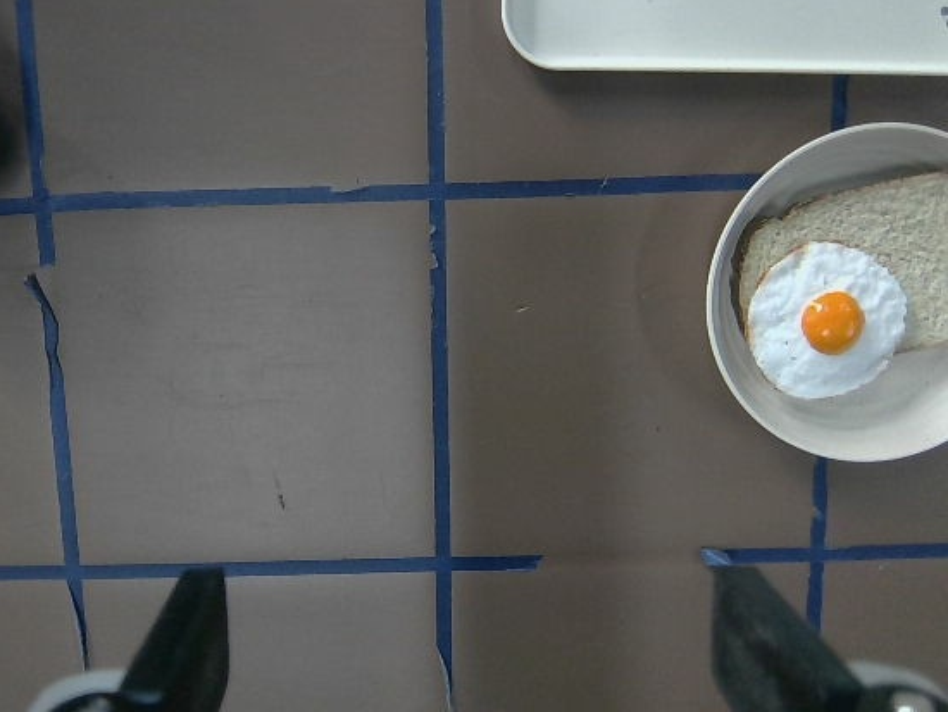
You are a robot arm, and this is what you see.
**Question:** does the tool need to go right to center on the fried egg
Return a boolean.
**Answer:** True

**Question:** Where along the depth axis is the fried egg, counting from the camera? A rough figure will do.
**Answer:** 457 mm.

